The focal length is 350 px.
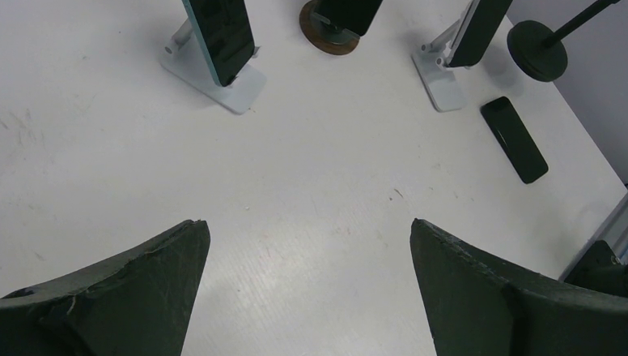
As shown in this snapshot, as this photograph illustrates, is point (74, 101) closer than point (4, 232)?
No

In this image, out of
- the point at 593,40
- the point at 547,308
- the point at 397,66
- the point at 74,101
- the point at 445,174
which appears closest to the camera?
the point at 547,308

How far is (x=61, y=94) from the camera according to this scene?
1.115 feet

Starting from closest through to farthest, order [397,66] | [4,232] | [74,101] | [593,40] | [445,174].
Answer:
[4,232] → [74,101] → [445,174] → [397,66] → [593,40]

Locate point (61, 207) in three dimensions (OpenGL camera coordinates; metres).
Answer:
(-0.226, -0.026, -0.308)

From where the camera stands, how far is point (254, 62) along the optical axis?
438mm

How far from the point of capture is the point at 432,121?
52.5 centimetres

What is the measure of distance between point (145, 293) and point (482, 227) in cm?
49.0

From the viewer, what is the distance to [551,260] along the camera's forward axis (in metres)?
0.526

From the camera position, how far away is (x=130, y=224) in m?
0.325

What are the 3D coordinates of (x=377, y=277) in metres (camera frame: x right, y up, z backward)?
(0.073, -0.115, -0.405)

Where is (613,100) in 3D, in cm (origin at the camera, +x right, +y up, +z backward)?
(57.5, 14.8, -67.5)

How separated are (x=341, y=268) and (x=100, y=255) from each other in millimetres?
238

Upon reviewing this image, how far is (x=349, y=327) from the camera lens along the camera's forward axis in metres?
0.373

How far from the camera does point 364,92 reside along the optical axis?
491 mm

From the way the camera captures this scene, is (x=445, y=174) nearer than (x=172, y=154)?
No

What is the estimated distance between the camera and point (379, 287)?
1.316 ft

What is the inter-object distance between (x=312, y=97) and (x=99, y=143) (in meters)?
0.247

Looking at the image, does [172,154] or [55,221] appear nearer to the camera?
[55,221]

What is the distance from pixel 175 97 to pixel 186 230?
300mm

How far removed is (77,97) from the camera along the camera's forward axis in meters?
0.344

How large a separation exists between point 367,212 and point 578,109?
592mm

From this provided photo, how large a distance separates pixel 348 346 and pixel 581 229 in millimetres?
468
